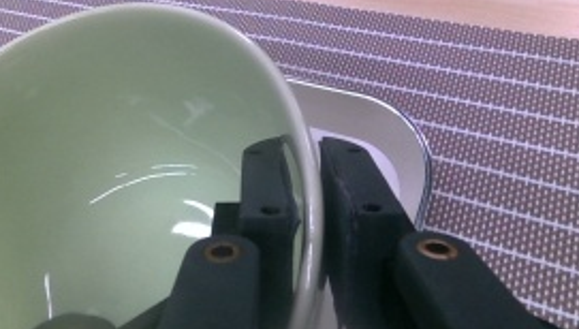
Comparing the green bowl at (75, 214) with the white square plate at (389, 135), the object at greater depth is the green bowl.
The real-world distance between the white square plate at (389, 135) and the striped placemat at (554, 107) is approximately 6.0 centimeters.
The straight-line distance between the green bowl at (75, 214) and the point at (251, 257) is 13.6 centimeters.
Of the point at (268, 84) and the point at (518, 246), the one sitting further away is the point at (518, 246).
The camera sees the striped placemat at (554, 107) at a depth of 16.5 centimeters.
